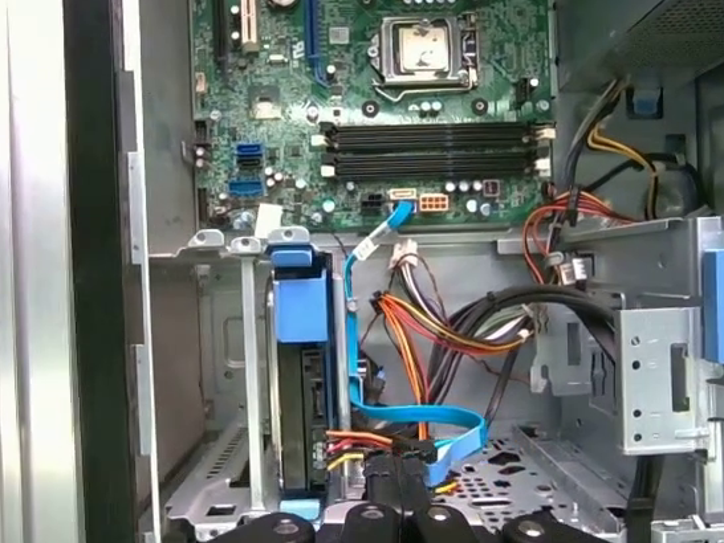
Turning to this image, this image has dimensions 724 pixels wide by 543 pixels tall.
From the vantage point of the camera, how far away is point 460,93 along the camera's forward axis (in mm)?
367

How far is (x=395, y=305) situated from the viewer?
316 mm

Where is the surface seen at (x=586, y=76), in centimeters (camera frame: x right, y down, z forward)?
(15.1, -13.1, 35.3)

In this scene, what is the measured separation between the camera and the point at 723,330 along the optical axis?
0.697 ft

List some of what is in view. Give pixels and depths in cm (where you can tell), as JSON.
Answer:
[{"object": "disk", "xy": [302, 390], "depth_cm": 22.6}, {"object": "blue flat cable", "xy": [430, 415]}]

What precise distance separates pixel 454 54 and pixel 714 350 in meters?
0.248

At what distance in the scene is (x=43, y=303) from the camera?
37.7cm

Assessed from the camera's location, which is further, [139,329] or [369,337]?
[369,337]

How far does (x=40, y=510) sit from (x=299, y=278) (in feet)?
1.023

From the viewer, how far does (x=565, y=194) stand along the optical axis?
0.341 metres

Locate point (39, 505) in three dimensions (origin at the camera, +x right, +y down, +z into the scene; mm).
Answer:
(-238, 173, 378)

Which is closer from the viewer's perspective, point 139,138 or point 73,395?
point 139,138

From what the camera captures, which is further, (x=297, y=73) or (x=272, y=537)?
(x=297, y=73)

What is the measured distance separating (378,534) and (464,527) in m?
0.018

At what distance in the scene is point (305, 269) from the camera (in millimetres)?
226

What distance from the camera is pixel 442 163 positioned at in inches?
14.19

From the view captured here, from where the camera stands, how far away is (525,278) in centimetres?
38.1

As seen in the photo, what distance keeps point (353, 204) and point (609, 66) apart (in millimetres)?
187
